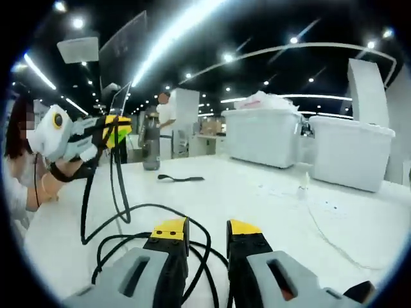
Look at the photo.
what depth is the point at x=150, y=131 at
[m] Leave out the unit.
0.448
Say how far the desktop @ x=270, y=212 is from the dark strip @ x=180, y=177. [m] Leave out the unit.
0.296
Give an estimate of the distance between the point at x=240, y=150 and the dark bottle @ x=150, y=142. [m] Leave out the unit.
0.469
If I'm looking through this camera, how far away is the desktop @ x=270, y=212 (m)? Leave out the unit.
0.241
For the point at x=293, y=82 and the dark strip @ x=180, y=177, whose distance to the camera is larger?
point at x=293, y=82
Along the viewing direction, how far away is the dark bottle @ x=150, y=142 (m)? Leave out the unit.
0.466
